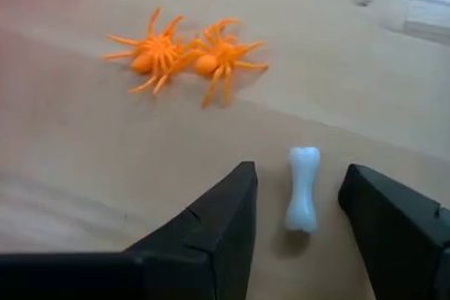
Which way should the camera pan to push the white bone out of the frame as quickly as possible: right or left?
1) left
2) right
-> 1
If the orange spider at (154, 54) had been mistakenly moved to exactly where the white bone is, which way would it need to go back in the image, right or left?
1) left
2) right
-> 1
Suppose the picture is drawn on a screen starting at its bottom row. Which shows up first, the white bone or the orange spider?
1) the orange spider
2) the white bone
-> 2
